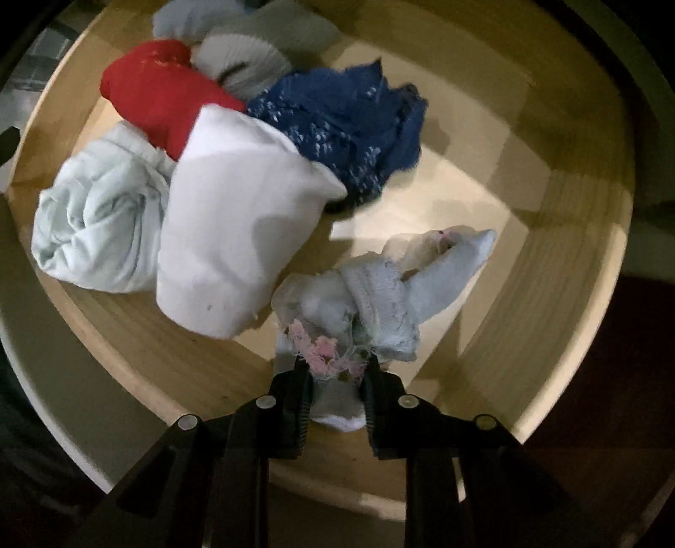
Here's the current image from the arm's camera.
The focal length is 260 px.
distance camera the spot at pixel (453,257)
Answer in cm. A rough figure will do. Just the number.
11
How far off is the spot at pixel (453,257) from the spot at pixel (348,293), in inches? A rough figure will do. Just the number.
2
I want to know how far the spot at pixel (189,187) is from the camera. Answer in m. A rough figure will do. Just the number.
0.08
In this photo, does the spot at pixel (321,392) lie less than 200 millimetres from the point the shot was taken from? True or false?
True.
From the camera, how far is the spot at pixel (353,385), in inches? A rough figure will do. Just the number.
4
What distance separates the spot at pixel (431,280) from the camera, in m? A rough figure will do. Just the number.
0.11
